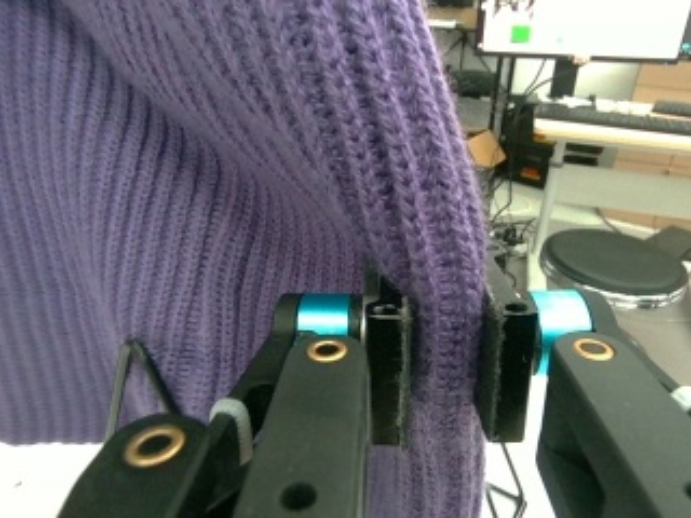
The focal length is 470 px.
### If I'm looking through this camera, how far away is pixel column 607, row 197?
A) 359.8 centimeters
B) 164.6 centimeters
B)

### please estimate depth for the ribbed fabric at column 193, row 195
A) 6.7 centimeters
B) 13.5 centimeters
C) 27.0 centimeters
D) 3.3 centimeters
B)

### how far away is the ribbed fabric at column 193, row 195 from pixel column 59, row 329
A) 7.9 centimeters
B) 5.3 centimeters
A)

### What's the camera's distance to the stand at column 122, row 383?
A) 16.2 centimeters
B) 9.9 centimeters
A)

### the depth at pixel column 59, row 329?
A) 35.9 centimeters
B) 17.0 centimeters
B)

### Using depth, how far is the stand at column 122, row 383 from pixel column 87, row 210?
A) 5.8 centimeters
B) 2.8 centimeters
A)

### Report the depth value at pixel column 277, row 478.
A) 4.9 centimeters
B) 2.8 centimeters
A)

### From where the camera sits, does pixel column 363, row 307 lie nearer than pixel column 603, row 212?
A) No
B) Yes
B)

